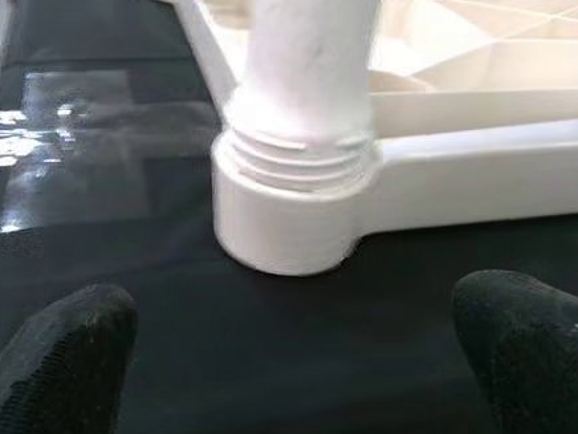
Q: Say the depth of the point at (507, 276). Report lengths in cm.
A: 9.5 centimetres
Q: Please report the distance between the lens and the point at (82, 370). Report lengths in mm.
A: 74 millimetres
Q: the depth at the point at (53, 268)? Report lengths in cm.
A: 20.2 centimetres
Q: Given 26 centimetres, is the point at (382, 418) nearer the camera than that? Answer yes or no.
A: Yes
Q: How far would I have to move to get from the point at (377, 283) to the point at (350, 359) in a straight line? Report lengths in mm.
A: 37 millimetres
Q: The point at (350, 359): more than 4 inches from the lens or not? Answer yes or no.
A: Yes
